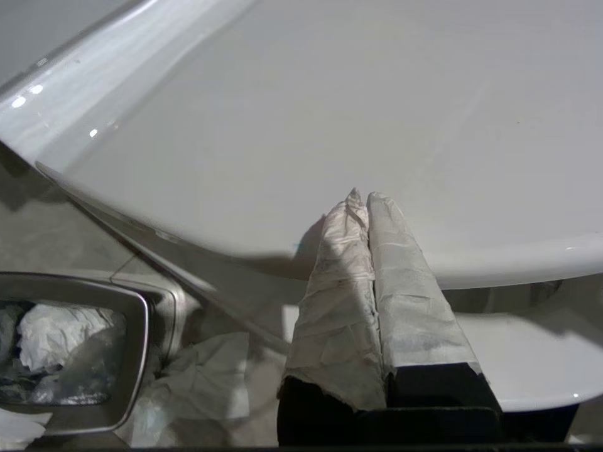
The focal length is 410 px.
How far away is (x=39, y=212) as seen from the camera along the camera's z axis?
2.670ft

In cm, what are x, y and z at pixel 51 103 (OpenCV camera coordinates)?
(-24.1, -11.8, 40.5)

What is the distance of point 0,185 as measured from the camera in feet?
2.670

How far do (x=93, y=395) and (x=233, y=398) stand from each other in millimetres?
348

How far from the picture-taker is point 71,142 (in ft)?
1.276

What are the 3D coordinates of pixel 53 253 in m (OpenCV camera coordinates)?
(-0.474, 0.053, 0.803)

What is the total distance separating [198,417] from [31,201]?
0.528m

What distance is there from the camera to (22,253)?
797mm

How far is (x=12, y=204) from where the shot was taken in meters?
0.811

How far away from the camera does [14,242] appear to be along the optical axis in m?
0.801

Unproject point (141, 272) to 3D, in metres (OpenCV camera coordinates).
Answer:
(-0.312, 0.090, 0.812)

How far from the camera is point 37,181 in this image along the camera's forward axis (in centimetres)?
82.4

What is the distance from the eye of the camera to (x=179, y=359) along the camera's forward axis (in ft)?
2.608

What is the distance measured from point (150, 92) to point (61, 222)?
1.767 ft

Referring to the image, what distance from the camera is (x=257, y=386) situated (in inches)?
32.20

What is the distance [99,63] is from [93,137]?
0.289 feet

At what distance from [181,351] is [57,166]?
51.6 centimetres

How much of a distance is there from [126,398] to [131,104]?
34.8 cm

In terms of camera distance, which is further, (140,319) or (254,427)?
(254,427)
